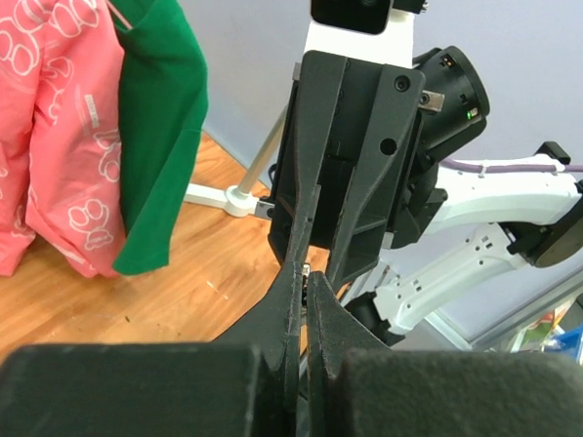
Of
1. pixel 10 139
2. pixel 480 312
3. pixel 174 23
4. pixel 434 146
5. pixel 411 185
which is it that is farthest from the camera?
pixel 480 312

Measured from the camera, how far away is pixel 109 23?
1.061 feet

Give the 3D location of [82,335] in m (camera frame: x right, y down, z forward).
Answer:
(-0.252, 0.141, 0.513)

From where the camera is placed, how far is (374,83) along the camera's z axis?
20.3cm

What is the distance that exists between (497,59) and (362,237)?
2.012ft

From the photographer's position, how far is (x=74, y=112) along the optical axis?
1.163 feet

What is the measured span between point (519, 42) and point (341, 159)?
604 mm

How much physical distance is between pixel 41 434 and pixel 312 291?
91mm

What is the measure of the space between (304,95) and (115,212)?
0.34 metres

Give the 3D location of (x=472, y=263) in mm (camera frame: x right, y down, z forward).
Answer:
(226, 57, 518)

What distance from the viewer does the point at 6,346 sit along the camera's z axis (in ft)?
1.53

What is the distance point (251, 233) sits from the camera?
782mm

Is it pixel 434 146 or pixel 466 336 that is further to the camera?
pixel 466 336

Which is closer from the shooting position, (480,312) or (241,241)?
(241,241)

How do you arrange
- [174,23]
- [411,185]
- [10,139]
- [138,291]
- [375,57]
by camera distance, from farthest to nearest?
[138,291]
[10,139]
[174,23]
[411,185]
[375,57]

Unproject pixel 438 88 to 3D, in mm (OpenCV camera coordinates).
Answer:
(98, -86, 277)

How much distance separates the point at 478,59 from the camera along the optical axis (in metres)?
0.68

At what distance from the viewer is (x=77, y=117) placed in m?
0.36

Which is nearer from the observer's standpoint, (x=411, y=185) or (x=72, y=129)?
(x=411, y=185)

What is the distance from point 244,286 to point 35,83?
426mm

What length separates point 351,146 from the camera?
205mm

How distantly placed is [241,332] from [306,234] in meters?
0.09

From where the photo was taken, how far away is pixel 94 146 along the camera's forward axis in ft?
1.32
